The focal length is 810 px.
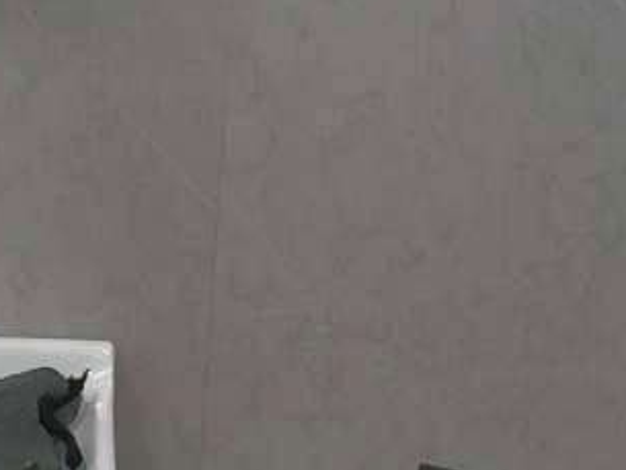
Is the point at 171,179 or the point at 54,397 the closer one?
the point at 54,397

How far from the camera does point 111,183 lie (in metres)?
0.629

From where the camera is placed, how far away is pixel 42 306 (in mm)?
625

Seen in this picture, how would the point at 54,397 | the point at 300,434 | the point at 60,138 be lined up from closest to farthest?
the point at 54,397, the point at 60,138, the point at 300,434

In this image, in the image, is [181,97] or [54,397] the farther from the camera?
[181,97]

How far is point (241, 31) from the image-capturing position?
643mm

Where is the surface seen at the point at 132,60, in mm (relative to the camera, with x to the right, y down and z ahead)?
(-142, -136, 623)

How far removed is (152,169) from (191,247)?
0.071 meters

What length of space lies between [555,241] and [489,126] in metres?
0.117

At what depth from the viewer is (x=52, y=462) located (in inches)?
18.11

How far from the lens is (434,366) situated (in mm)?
718

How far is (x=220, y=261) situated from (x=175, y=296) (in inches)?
1.86

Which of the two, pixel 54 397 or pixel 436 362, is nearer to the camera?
pixel 54 397

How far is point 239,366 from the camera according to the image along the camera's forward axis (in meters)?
0.676

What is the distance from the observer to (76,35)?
609 millimetres

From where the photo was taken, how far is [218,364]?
671 mm

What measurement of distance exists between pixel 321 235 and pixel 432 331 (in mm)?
131

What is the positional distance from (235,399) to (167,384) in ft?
0.197

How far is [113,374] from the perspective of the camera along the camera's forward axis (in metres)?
0.649

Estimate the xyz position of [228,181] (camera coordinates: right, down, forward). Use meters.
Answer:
(-0.070, -0.043, 0.655)

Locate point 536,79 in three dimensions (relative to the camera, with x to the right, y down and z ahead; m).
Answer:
(0.180, -0.127, 0.706)

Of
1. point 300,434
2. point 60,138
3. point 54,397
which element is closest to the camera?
point 54,397
